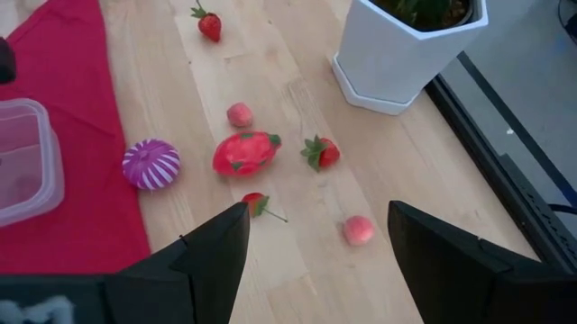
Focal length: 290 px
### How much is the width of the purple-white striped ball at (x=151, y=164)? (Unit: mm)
55 mm

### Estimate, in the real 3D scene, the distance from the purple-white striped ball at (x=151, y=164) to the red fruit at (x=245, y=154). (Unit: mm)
93 mm

